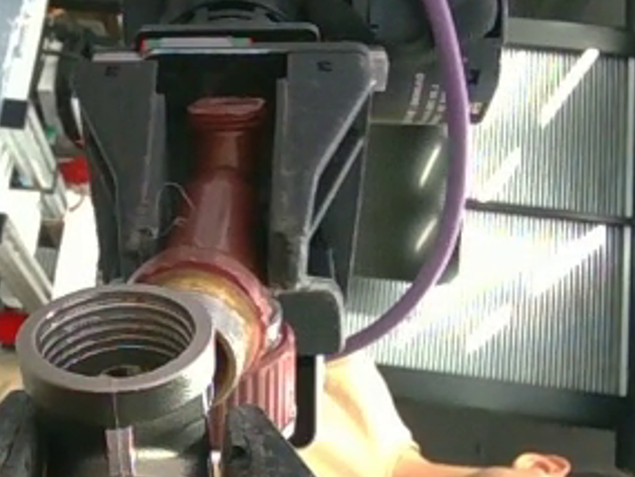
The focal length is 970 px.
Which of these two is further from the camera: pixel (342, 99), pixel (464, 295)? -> pixel (464, 295)
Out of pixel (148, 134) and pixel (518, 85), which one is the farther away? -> pixel (518, 85)
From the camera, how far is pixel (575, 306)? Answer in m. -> 4.18 m
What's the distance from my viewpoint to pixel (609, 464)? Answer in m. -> 4.11 m
